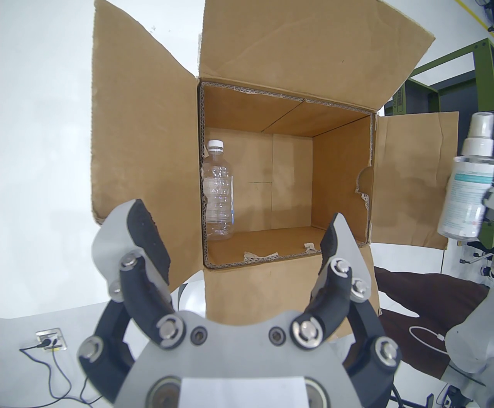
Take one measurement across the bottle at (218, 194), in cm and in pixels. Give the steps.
True size ≈ 18.3 cm
Opposite edges: (217, 139), (219, 239)
Size in the image = √((219 - 217)² + (239 - 139)²) = 100 px
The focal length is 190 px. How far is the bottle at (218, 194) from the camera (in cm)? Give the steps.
Depth = focal length · true size / size in the image = 190 · 18.3 / 100 = 34.8 cm
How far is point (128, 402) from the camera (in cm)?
4.4
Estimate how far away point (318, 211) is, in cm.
44.8
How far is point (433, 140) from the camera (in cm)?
29.3
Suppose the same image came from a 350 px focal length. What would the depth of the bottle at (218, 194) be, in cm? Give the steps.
Depth = focal length · true size / size in the image = 350 · 18.3 / 100 = 64.0 cm
